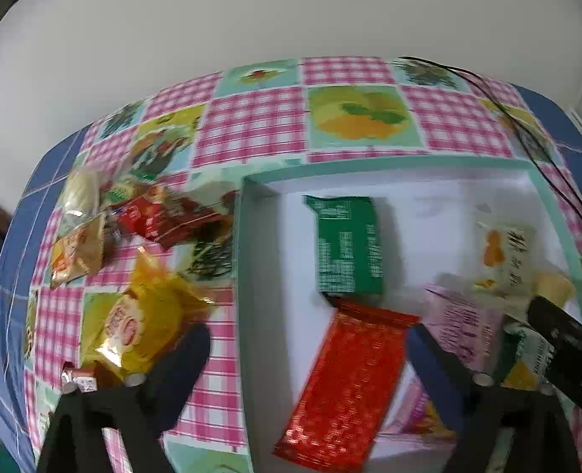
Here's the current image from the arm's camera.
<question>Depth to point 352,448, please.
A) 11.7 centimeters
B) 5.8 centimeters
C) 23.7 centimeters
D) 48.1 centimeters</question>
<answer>A)</answer>
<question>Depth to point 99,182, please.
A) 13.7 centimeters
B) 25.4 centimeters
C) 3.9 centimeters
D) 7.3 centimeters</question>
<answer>B)</answer>
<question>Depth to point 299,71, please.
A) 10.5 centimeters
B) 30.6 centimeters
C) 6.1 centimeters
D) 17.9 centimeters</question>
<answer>B)</answer>
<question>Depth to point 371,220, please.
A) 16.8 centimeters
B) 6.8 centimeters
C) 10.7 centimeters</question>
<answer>A)</answer>
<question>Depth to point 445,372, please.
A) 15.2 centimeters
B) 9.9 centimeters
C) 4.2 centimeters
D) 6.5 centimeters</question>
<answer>D)</answer>
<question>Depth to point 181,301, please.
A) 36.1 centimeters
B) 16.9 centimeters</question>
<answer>B)</answer>
